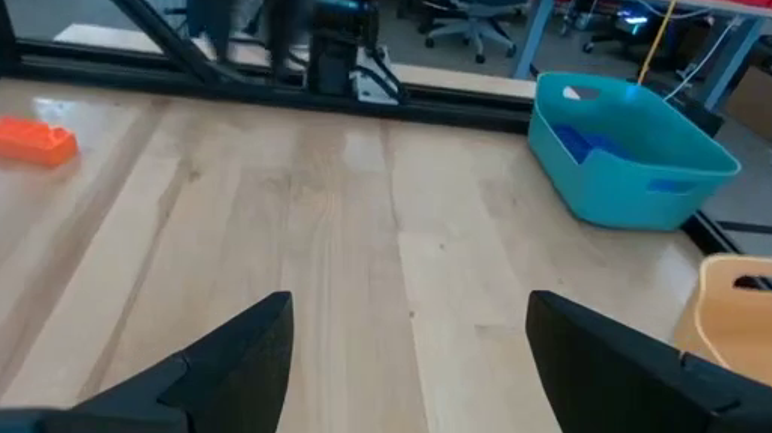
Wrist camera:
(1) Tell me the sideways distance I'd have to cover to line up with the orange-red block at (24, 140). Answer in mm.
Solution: 294 mm to the left.
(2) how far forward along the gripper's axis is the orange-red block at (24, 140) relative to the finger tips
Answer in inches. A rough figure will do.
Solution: 12 in.
